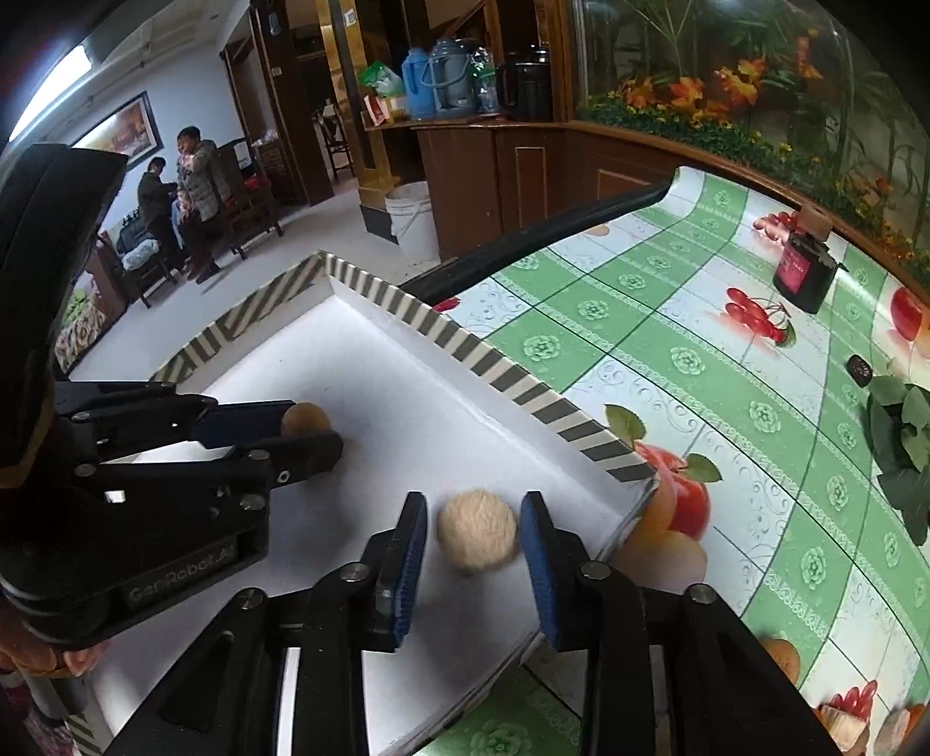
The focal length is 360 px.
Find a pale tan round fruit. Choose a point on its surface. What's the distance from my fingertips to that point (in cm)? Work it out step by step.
Where the fingertips would meet: pixel (470, 512), depth ≈ 12.9 cm
Pale tan round fruit: pixel (476, 535), depth ≈ 11.8 cm
Forward = object depth - fingertip depth = 11.8 - 12.9 = -1.1 cm
Right of the fingertips ≈ 0.2 cm
Down from the fingertips ≈ 0.5 cm
Straight-line distance = √(forward² + right² + down²) = √((-1.1)² + 0.2² + 0.5²) = 1.2 cm
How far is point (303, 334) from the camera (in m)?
0.20
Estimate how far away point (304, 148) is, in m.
2.39
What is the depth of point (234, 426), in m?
0.13
